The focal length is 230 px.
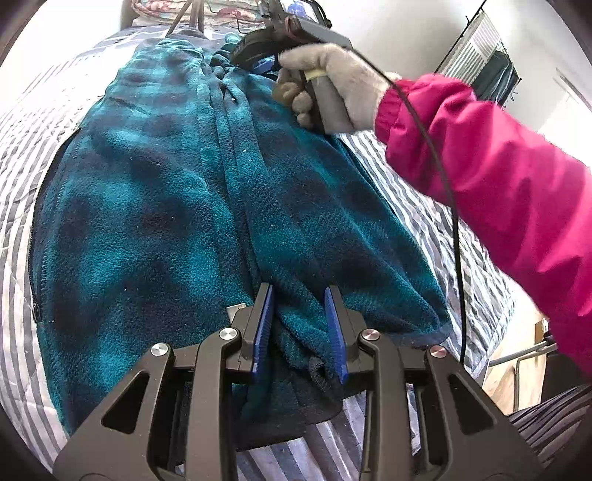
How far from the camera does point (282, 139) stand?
170 mm

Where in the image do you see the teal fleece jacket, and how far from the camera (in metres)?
(155, 192), 0.117 metres

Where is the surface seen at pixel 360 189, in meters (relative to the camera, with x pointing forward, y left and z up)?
(0.177, -0.053, 0.037)

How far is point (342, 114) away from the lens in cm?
18.8

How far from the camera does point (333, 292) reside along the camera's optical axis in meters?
0.109

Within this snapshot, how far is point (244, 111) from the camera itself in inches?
6.78

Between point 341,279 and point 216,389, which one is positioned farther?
point 341,279

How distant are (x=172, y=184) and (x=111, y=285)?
0.230ft

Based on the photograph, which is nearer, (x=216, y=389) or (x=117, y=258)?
(x=216, y=389)

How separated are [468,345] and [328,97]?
0.313 metres

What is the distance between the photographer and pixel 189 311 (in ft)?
0.320

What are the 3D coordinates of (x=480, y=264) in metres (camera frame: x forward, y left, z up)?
(0.284, -0.305, -0.048)

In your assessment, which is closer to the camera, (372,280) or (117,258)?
(117,258)

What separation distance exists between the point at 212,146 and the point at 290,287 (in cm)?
11.4

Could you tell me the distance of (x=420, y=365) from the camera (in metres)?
0.062

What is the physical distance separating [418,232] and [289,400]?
258mm

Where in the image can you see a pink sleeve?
(499, 170)

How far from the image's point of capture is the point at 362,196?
17.5 centimetres

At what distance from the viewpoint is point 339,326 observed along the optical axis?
0.278 ft
